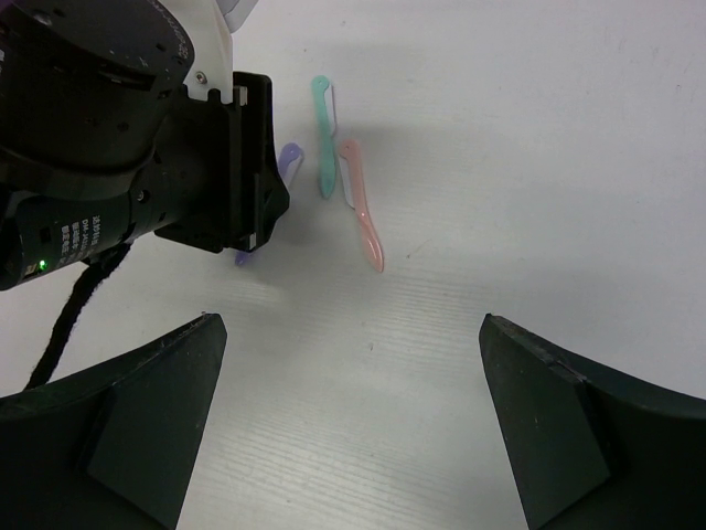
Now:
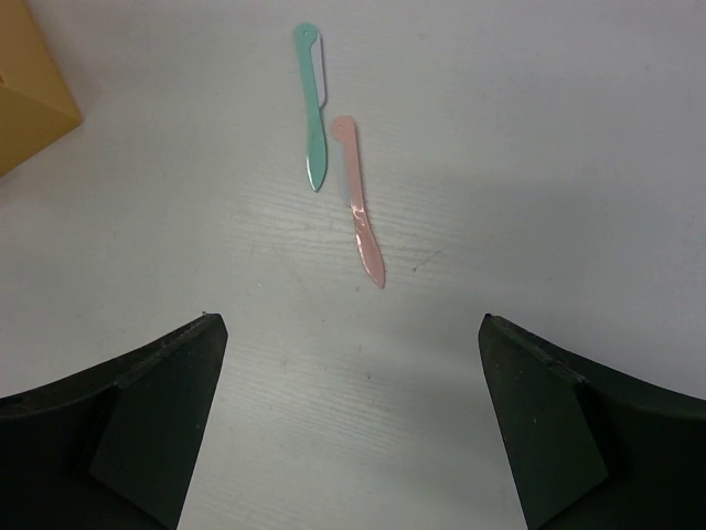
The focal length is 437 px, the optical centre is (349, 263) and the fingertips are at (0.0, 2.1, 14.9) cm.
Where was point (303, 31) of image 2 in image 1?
[318, 81]
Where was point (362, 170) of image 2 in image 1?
[364, 180]
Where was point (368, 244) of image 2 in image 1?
[369, 237]
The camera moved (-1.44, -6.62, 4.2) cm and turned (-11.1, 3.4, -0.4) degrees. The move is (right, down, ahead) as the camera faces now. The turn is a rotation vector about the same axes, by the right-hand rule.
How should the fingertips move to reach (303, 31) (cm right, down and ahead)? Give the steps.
Same point in image 1: (318, 81)
Lens distortion: small
With the camera's turn undone = (318, 81) rotated by (11.1, -3.4, 0.4) degrees = (289, -31)
Disparity in y = -31 − 31 = -62 px
Pixels from centre = -31 − 263 = -294 px
Depth = (focal length × move down − pixels from centre × move ahead) ÷ disparity = (437 × (-6.62) − (-294) × 4.2) ÷ (-62) = (-2892.94 − (-1234.8)) ÷ (-62) = -1658.14 ÷ (-62) = 26.7 cm
Right of the camera ≈ -2.8 cm
Down from the camera ≈ -14.3 cm
From the fingertips = (right, down, depth) − fingertips = (-2.8, -14.3, 26.7) − (0.0, 2.1, 14.9) = (-2.8, -16.4, 11.8) cm
Between the fingers? no
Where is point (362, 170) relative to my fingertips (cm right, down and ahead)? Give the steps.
Same point in image 1: (364, 180)
Lens distortion: small
With the camera's turn undone = (364, 180) rotated by (11.1, -3.4, 0.4) degrees = (339, 88)
Disparity in y = 88 − 170 = -82 px
Pixels from centre = 88 − 263 = -175 px
Depth = (focal length × move down − pixels from centre × move ahead) ÷ disparity = (437 × (-6.62) − (-175) × 4.2) ÷ (-82) = (-2892.94 − (-735)) ÷ (-82) = -2157.94 ÷ (-82) = 26.3 cm
Right of the camera = (x − centre x) × depth ÷ focal length = (362 − 349) × 26.3 ÷ 437 = 0.8 cm
Down from the camera = (y − centre y) × depth ÷ focal length = (170 − 263) × 26.3 ÷ 437 = -5.6 cm
From the fingertips = (right, down, depth) − fingertips = (0.8, -5.6, 26.3) − (0.0, 2.1, 14.9) = (0.8, -7.7, 11.4) cm
Between the fingers? no
